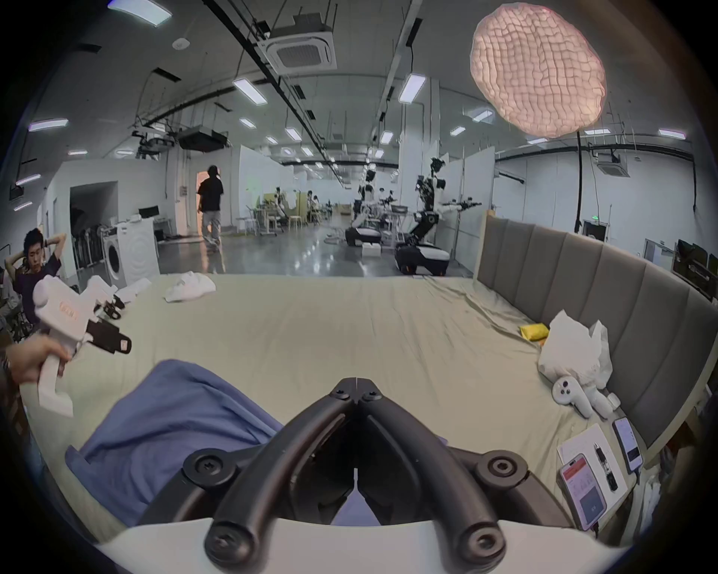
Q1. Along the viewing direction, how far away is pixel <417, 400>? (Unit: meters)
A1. It's 0.353 meters away.

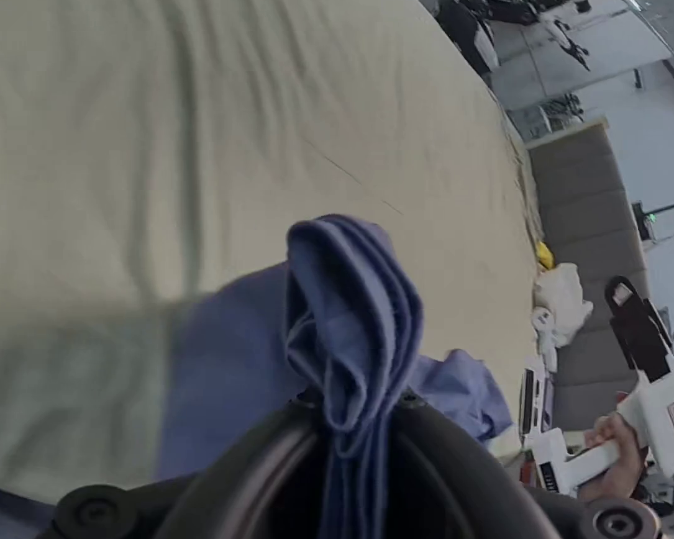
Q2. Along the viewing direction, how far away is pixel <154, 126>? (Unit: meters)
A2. It's 0.247 meters away.

